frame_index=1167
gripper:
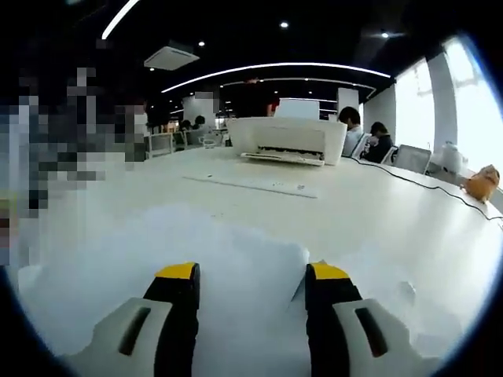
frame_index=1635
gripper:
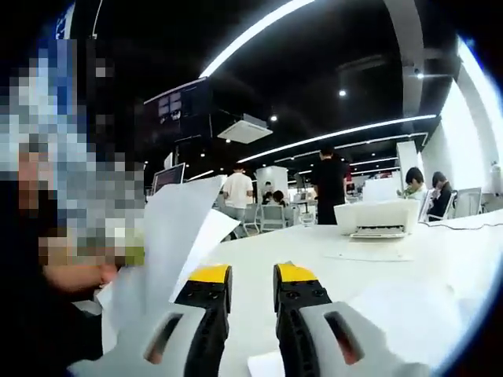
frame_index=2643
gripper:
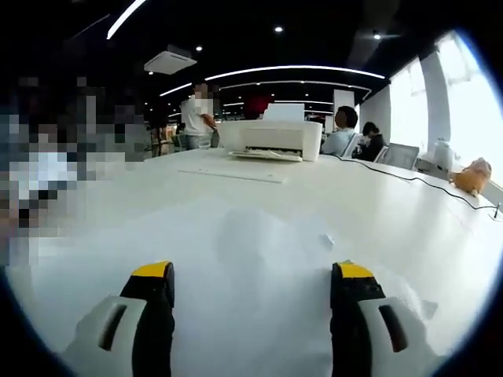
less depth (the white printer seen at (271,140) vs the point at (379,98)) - the white printer seen at (271,140)
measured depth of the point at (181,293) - 0.093 metres
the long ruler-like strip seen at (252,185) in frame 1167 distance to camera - 0.311 metres
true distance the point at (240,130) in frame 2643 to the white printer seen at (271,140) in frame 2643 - 0.134 metres
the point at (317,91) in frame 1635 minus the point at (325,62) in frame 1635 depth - 0.745 metres
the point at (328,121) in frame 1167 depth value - 0.436 metres
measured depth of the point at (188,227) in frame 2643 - 0.178 metres
